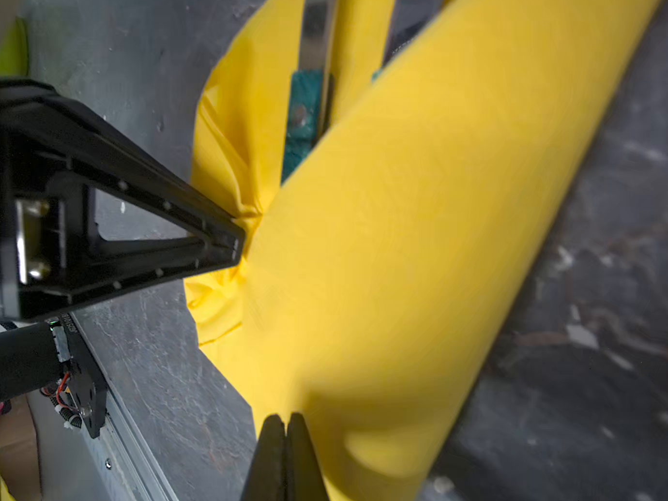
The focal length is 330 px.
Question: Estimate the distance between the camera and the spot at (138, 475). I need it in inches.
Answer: 9.4 inches.

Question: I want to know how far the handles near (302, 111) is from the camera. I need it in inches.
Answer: 3.9 inches.

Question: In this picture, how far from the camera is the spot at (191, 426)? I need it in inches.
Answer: 7.1 inches.

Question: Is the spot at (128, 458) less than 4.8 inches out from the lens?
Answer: No.

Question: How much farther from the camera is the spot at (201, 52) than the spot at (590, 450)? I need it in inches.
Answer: 2.3 inches.

